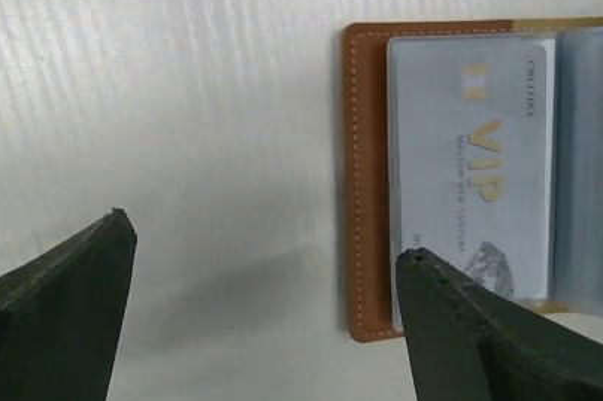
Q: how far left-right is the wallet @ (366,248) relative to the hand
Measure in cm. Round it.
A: right by 3
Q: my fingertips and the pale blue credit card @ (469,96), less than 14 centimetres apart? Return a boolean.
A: True
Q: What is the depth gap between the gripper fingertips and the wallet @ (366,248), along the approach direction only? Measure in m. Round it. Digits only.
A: 0.03
